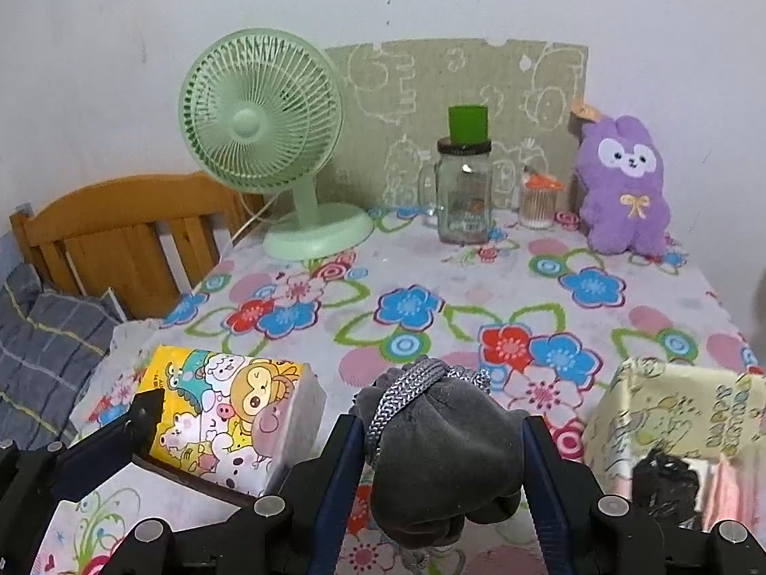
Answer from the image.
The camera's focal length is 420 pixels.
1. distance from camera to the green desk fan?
15.3 in
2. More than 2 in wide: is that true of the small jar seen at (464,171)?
Yes
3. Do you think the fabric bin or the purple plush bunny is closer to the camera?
The fabric bin
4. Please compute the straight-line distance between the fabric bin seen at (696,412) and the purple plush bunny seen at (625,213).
14.2 in
